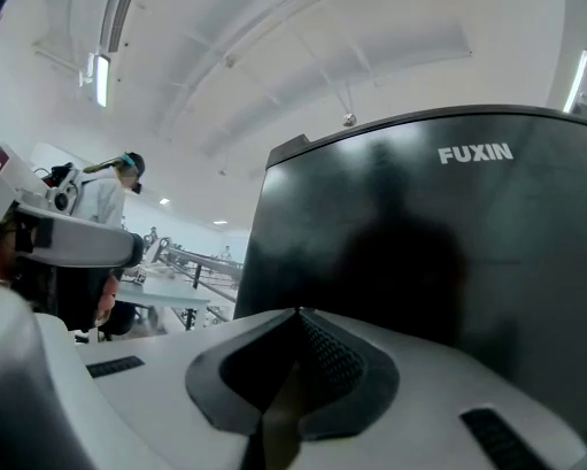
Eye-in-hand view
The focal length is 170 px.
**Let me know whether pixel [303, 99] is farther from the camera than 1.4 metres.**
Yes

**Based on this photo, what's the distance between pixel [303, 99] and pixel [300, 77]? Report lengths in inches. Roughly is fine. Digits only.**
16

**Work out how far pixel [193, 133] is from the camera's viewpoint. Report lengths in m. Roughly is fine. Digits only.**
3.41

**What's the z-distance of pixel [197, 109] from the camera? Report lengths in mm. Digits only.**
2688

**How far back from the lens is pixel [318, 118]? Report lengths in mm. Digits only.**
2861

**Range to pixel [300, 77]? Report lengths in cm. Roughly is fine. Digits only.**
202

